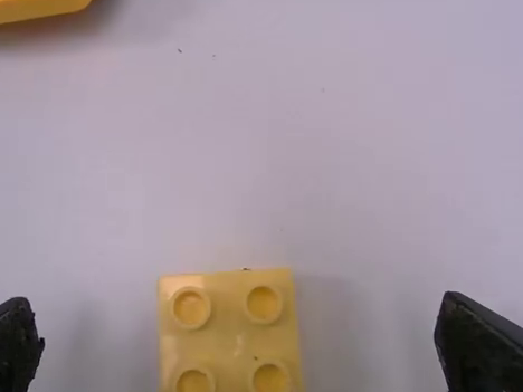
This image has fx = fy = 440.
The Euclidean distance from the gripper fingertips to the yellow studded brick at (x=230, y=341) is 0.005 m.
